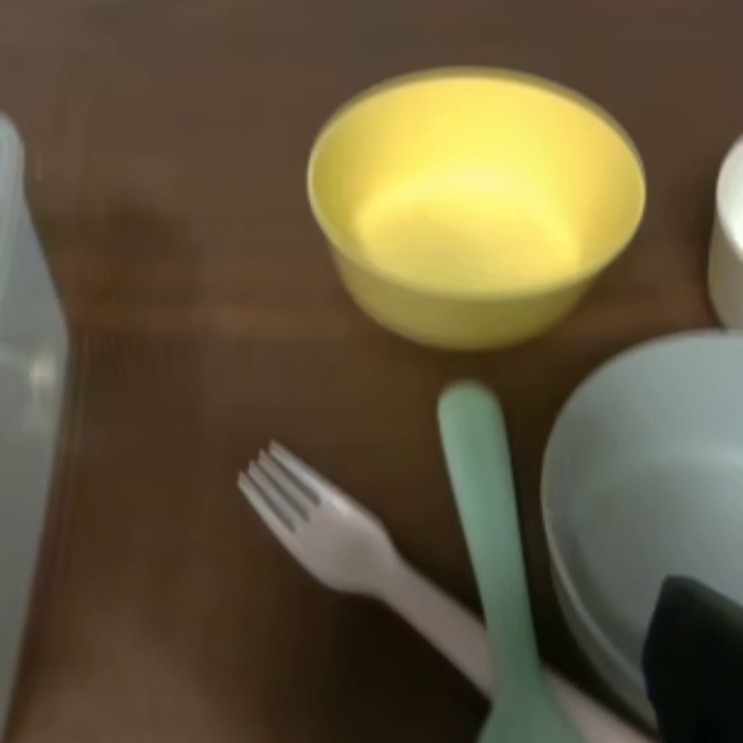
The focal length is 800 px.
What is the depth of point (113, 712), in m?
0.234
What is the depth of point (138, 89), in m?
0.416
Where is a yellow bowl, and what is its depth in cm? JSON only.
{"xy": [472, 167], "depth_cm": 34.2}
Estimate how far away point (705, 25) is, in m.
0.403
